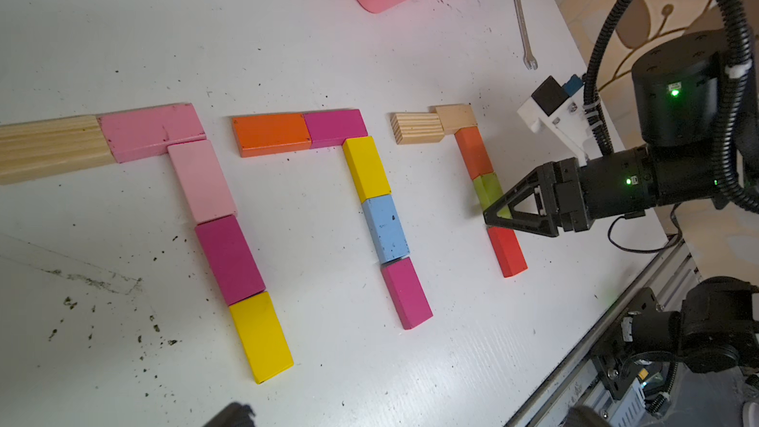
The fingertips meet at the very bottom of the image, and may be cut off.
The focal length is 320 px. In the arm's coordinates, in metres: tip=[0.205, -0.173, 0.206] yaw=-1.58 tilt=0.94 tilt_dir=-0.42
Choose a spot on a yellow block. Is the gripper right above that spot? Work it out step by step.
Yellow block: pixel (259, 330)
Spot straight below the gripper: (291, 388)
Offset right in the image ≈ -0.030 m
Offset up in the image ≈ 0.039 m
Image right, in the arm's axes = (cos(yaw), sin(yaw)) = (cos(-1.58), sin(-1.58)) = (-0.009, -1.000)
Image up, in the arm's axes = (-sin(yaw), cos(yaw)) = (1.000, -0.009)
Move = offset right × image right + offset up × image up = -0.030 × (-0.009, -1.000) + 0.039 × (1.000, -0.009) = (0.039, 0.030) m
Goal = tip + move = (0.205, -0.173) + (0.039, 0.030) = (0.244, -0.143) m
Length of the move = √(0.039² + 0.030²) = 0.049 m
Lined up (within 0.02 m)? 0.049 ≥ 0.02, so no
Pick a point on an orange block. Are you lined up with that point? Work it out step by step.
Orange block: pixel (265, 133)
Spot straight below the gripper: (291, 388)
Offset right in the image ≈ -0.050 m
Offset up in the image ≈ 0.193 m
Image right, in the arm's axes = (cos(yaw), sin(yaw)) = (cos(-1.58), sin(-1.58)) = (-0.009, -1.000)
Image up, in the arm's axes = (-sin(yaw), cos(yaw)) = (1.000, -0.009)
Move = offset right × image right + offset up × image up = -0.050 × (-0.009, -1.000) + 0.193 × (1.000, -0.009) = (0.193, 0.048) m
Goal = tip + move = (0.205, -0.173) + (0.193, 0.048) = (0.398, -0.125) m
Length of the move = √(0.193² + 0.048²) = 0.199 m
Lined up (within 0.02 m)? 0.199 ≥ 0.02, so no
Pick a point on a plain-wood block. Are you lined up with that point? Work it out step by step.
Plain-wood block: pixel (28, 151)
Spot straight below the gripper: (291, 388)
Offset right in the image ≈ -0.181 m
Offset up in the image ≈ 0.134 m
Image right, in the arm's axes = (cos(yaw), sin(yaw)) = (cos(-1.58), sin(-1.58)) = (-0.009, -1.000)
Image up, in the arm's axes = (-sin(yaw), cos(yaw)) = (1.000, -0.009)
Move = offset right × image right + offset up × image up = -0.181 × (-0.009, -1.000) + 0.134 × (1.000, -0.009) = (0.136, 0.180) m
Goal = tip + move = (0.205, -0.173) + (0.136, 0.180) = (0.341, 0.007) m
Length of the move = √(0.136² + 0.180²) = 0.226 m
Lined up (within 0.02 m)? 0.226 ≥ 0.02, so no
